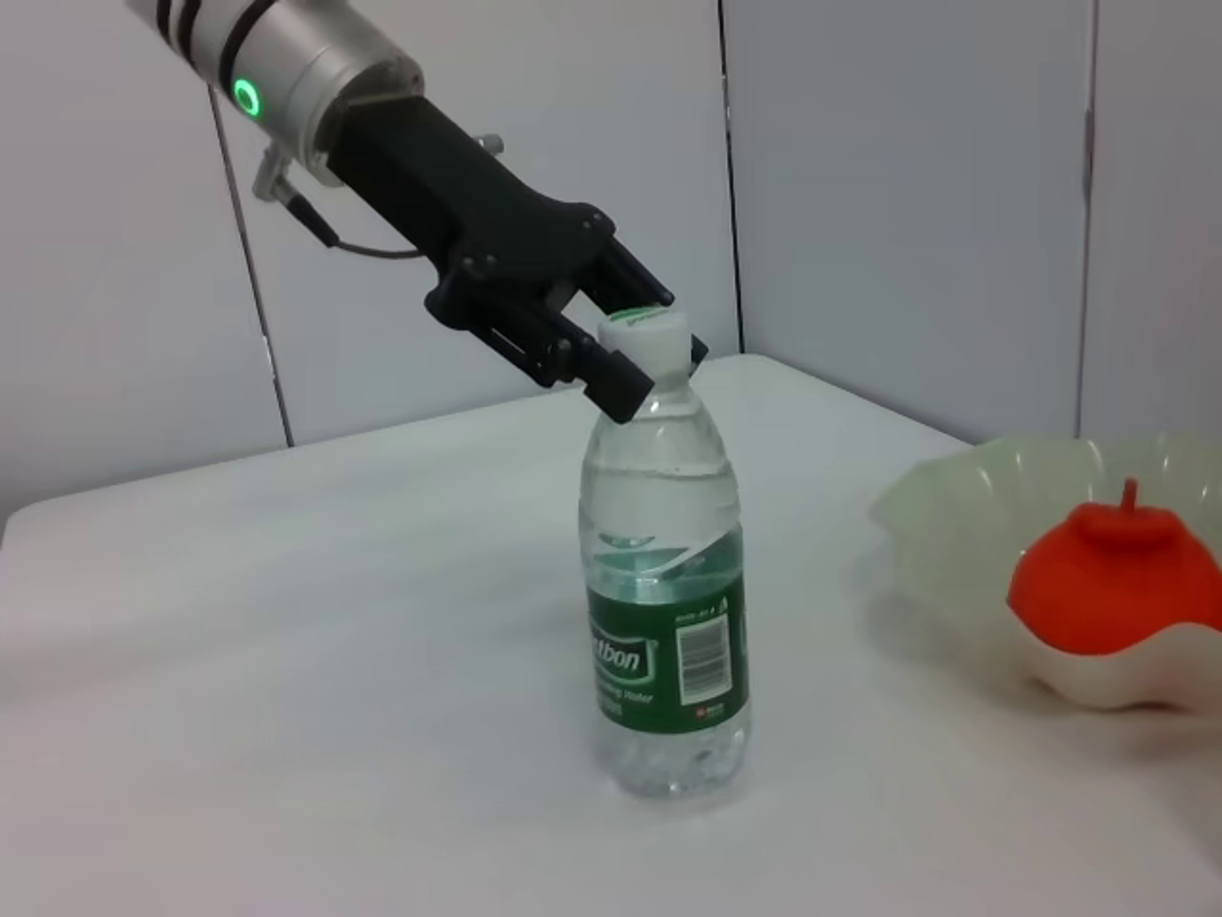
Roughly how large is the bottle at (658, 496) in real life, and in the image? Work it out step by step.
True span ≈ 19.2 cm
Endpoints: (644, 310), (681, 796)
Span in the image = sqrt((681 - 644)^2 + (796 - 310)^2) = 487 px
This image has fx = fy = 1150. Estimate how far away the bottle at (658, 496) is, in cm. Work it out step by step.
Depth = focal length * true span / span in the image = 1150 * 19.2 / 487 = 45.3 cm
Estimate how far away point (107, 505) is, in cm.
81.5
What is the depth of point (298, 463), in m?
0.863
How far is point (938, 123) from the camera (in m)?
0.738
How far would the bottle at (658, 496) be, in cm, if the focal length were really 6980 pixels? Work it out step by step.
Depth = focal length * true span / span in the image = 6980 * 19.2 / 487 = 275.2 cm
